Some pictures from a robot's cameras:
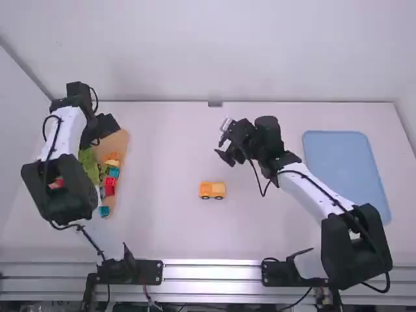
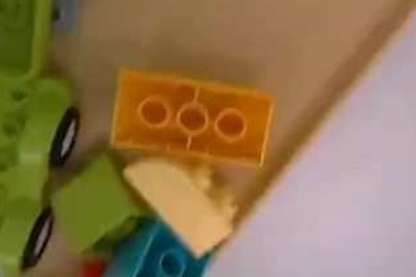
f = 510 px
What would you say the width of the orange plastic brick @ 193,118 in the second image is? 0.032 m.
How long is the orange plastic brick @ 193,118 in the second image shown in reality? 0.065 m.
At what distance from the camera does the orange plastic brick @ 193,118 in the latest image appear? 0.218 m.
